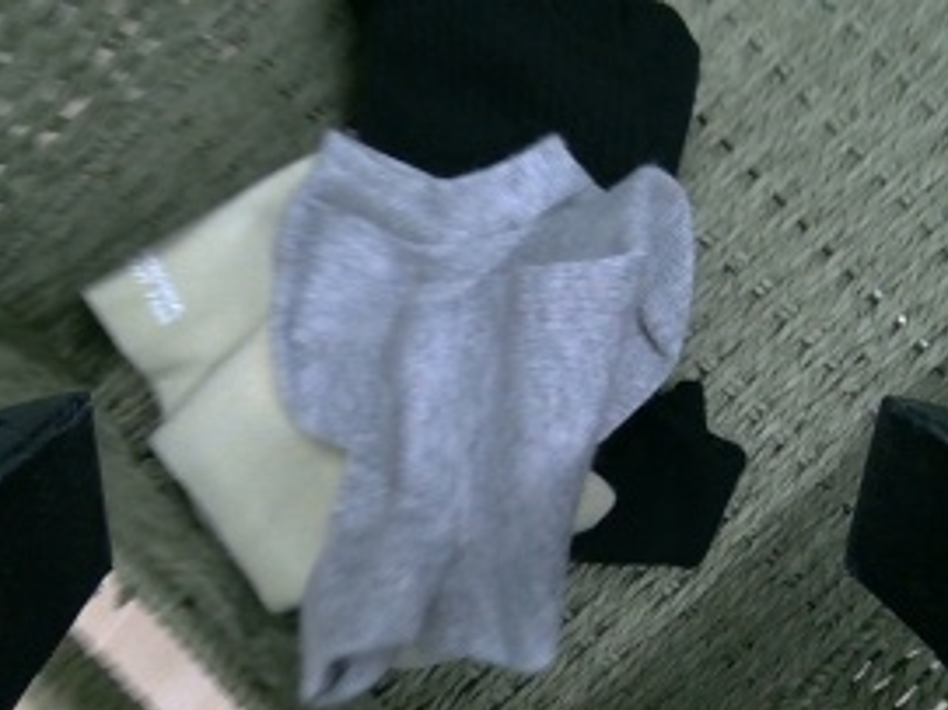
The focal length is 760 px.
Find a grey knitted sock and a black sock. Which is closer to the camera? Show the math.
Grey knitted sock: at (425, 554), depth ≈ 16.5 cm
Black sock: at (669, 466), depth ≈ 18.9 cm
Depths: 16.5 < 18.9
Closer to the camera: grey knitted sock
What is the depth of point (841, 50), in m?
0.216
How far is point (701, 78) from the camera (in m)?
0.216
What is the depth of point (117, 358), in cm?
22.0
